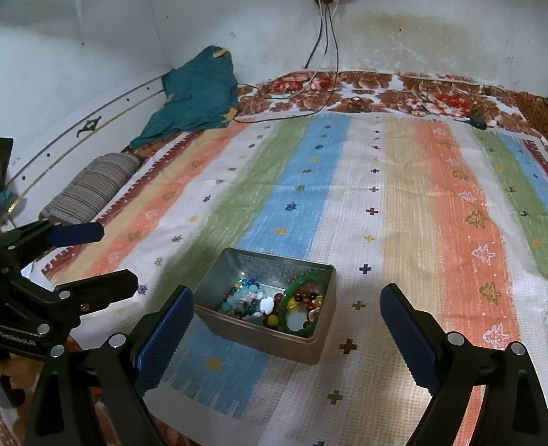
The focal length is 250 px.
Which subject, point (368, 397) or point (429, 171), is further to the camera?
point (429, 171)

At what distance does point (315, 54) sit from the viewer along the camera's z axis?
2.914 ft

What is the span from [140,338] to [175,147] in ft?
2.805

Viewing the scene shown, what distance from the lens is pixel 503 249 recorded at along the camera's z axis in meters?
0.261

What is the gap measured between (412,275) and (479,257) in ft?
0.401

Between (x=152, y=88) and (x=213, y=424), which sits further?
(x=152, y=88)

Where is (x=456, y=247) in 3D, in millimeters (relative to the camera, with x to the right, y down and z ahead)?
(270, 37, 295)

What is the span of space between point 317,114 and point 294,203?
45.4cm

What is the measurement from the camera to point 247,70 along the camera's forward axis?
1.052 m

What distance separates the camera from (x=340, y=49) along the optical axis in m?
0.831

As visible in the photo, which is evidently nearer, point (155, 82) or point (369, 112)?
point (369, 112)

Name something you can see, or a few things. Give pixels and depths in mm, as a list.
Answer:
- striped bolster (90, 187): 628 mm
- floral bedspread (372, 84): 811 mm
- crumpled teal garment (199, 92): 926 mm

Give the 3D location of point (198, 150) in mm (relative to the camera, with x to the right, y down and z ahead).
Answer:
(-241, -226, 735)

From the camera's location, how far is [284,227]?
41.1 cm

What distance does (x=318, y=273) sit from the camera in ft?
0.883

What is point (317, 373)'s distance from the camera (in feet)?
0.722

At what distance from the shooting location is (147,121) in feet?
3.540

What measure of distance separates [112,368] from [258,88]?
116.4cm
